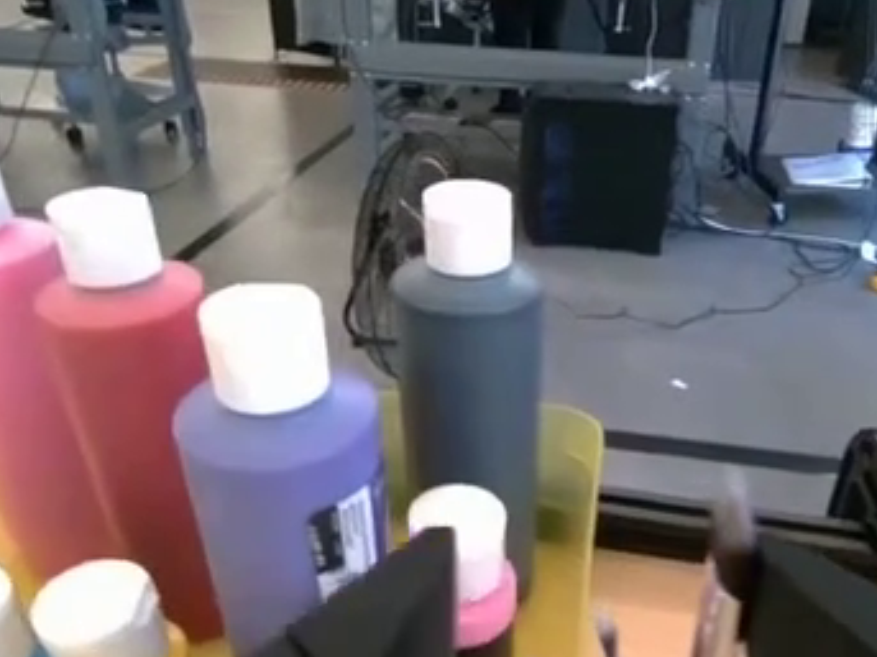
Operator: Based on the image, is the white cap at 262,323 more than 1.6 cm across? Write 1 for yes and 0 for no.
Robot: 1
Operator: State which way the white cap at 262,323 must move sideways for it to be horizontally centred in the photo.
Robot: right
